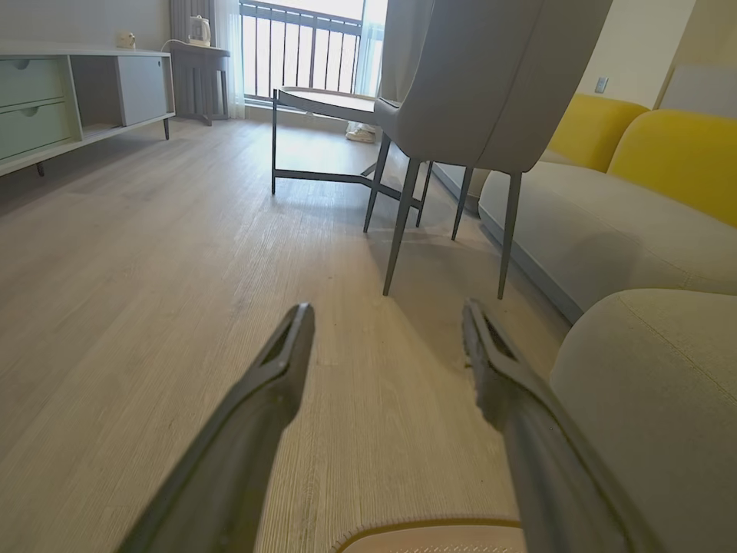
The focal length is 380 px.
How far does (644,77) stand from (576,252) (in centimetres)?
187.4

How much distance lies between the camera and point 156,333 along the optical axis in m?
0.921

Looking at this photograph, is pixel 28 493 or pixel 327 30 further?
pixel 327 30

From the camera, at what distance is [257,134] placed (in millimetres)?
3214

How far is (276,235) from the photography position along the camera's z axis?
1482 millimetres

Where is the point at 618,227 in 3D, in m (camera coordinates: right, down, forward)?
(0.676, -0.132, 0.960)

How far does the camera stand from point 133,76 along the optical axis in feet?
6.569

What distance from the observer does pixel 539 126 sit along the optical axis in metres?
0.953

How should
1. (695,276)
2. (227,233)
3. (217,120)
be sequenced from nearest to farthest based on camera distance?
(695,276), (227,233), (217,120)

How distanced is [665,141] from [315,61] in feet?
10.998

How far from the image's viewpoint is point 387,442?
708 millimetres

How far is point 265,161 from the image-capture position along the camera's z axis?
8.050ft

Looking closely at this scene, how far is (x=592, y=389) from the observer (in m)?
0.597

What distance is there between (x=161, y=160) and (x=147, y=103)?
1.111ft

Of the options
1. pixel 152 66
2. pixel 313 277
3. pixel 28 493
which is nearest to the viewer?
pixel 28 493

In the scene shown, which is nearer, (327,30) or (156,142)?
(156,142)

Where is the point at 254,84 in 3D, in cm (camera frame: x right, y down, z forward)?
(-116.1, -195.9, 385.4)

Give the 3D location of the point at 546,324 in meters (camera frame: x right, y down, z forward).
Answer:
(0.550, 0.149, 1.130)

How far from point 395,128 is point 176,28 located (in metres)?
3.426

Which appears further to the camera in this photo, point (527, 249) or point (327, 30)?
point (327, 30)

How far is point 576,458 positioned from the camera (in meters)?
0.060

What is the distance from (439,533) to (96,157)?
8.072 ft

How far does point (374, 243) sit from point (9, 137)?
1.310m
